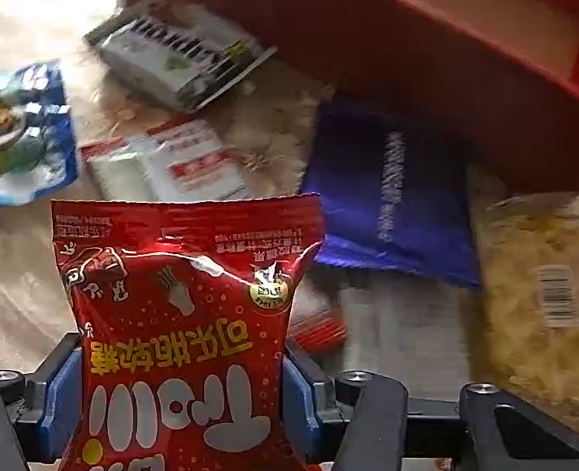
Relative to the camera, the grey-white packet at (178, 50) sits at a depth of 27.9 cm.
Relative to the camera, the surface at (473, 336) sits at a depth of 22.2 cm.
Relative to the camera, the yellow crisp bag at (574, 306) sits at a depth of 22.7 cm.
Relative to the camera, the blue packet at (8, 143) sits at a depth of 23.7 cm.
